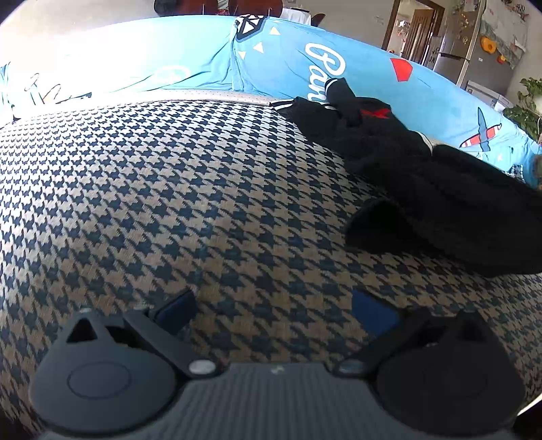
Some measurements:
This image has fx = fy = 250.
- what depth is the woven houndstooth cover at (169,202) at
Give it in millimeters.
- 215 mm
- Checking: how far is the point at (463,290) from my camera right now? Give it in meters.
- 0.194 m
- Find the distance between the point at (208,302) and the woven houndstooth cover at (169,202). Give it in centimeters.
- 10.8 cm
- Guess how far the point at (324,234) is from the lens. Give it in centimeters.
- 22.0 cm
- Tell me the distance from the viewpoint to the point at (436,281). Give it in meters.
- 0.198 m
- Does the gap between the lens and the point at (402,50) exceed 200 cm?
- Yes
